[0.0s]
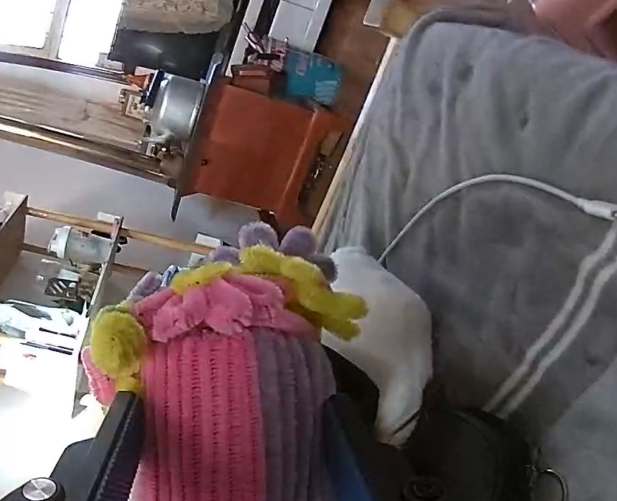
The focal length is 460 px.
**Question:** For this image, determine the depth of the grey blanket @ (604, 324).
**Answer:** approx. 18.9 centimetres

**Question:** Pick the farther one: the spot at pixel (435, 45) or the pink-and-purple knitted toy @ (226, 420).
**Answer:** the spot at pixel (435, 45)

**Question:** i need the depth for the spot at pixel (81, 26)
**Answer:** approx. 205.4 centimetres

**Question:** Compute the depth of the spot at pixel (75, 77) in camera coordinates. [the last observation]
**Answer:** approx. 216.0 centimetres

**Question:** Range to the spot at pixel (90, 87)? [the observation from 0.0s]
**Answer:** approx. 220.6 centimetres

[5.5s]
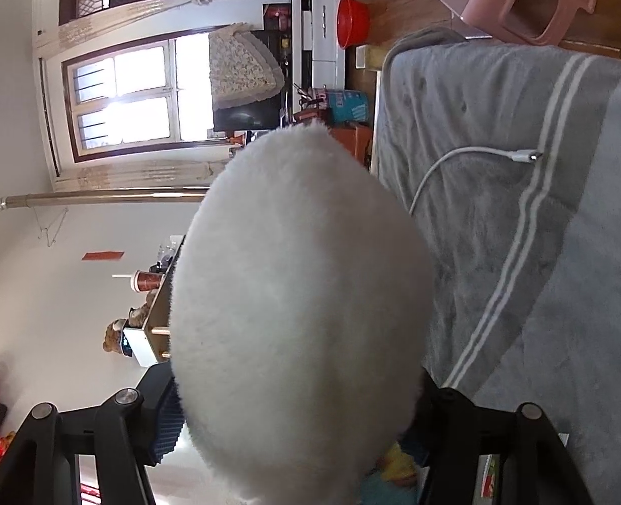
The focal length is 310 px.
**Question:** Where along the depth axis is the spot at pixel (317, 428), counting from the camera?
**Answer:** approx. 6.5 centimetres

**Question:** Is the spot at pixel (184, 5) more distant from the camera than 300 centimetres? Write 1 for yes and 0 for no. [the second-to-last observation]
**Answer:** 0

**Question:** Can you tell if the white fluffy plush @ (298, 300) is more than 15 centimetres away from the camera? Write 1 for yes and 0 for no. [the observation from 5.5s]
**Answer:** 0

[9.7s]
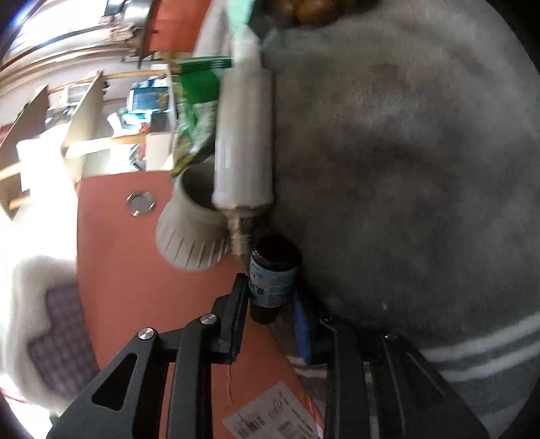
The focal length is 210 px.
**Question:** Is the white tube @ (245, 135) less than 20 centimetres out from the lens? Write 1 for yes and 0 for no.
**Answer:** 1

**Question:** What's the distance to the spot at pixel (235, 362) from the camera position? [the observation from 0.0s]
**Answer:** approx. 11.1 centimetres

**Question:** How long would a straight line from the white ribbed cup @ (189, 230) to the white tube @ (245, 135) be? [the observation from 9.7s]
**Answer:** approx. 6.4 centimetres

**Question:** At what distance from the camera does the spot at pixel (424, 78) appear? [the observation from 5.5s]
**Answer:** approx. 28.8 centimetres

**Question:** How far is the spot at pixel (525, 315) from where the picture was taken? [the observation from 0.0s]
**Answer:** approx. 24.2 centimetres

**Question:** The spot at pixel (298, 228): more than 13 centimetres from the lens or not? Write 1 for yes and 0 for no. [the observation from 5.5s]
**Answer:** 0

